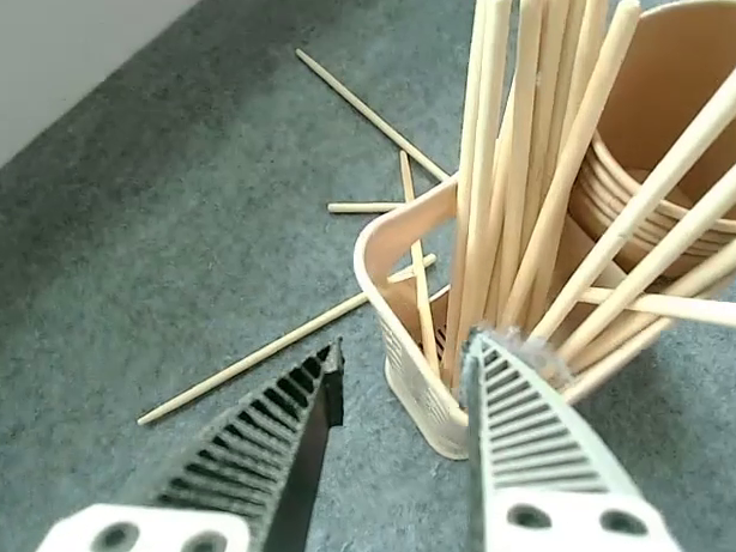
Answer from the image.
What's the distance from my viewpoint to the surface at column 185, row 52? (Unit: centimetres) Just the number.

41.0

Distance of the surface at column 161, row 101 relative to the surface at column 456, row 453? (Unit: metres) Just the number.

0.314

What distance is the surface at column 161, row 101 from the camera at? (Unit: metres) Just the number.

0.394

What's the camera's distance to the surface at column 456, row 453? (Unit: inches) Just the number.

11.0

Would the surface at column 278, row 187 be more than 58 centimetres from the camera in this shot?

nope

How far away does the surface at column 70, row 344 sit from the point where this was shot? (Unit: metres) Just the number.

0.327

